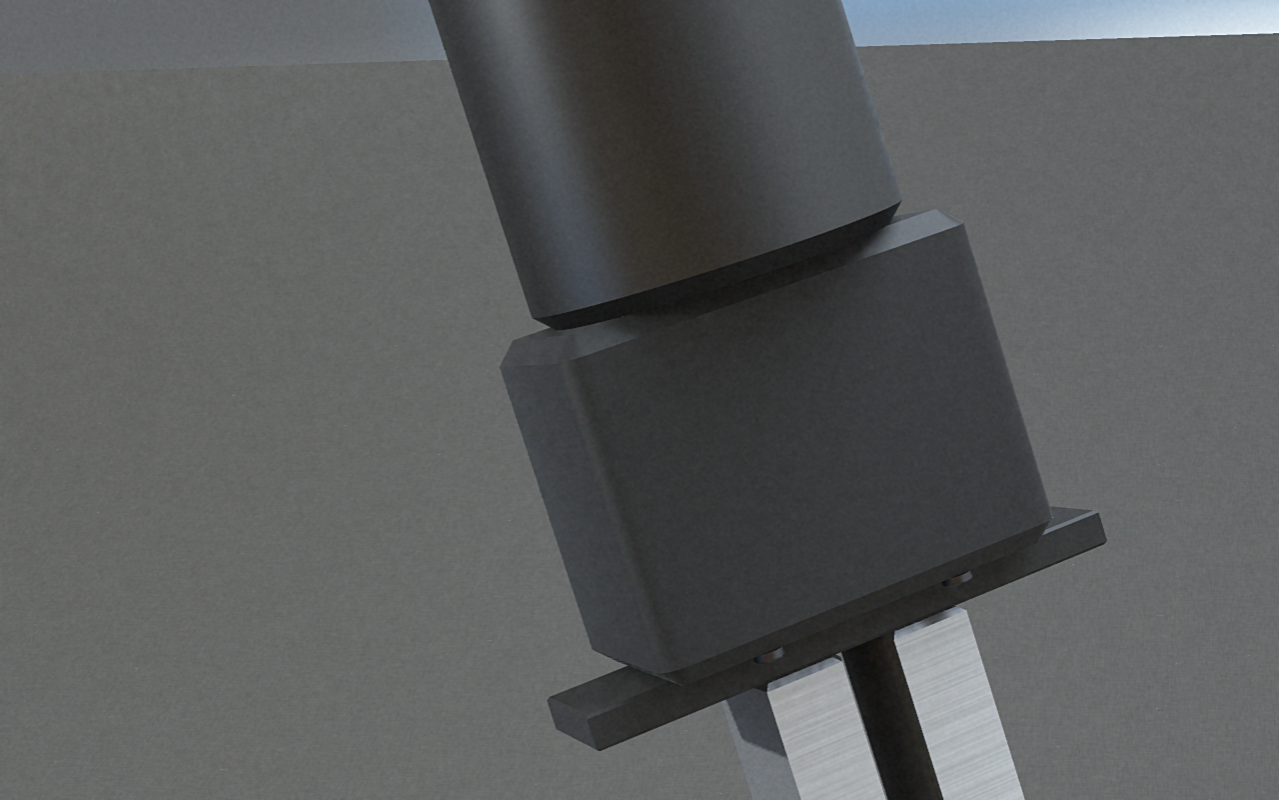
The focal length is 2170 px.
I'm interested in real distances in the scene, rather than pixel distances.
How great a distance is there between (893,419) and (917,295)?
0.065 feet

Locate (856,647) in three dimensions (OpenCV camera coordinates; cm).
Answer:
(3.6, 4.1, 35.8)

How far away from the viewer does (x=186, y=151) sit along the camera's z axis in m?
4.400

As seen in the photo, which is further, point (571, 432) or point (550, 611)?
point (550, 611)

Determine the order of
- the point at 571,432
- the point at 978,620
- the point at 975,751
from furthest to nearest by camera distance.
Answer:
the point at 978,620 → the point at 975,751 → the point at 571,432

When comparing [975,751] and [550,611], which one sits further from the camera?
[550,611]

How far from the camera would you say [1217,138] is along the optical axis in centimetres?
387.0

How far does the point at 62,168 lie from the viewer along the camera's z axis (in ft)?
14.335

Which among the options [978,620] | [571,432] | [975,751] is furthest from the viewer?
[978,620]

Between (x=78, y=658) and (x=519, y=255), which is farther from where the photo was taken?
(x=78, y=658)

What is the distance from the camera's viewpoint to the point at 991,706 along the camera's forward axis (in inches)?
13.79

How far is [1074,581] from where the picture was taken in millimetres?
2462

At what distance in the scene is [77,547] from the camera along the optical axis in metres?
2.778

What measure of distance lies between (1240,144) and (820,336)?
3672 millimetres

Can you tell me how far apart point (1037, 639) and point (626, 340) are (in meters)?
2.095

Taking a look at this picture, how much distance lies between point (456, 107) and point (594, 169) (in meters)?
4.253

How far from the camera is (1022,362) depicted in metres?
3.040

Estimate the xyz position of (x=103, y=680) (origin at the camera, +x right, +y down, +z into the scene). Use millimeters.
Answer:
(-608, 318, 2458)

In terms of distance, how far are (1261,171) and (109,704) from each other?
2.208 metres

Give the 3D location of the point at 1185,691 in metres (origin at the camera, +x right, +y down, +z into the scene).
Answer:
(0.563, 0.300, 2.233)

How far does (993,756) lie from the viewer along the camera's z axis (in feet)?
1.149

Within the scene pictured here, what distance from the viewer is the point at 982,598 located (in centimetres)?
244.6

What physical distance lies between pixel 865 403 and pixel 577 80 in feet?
0.220
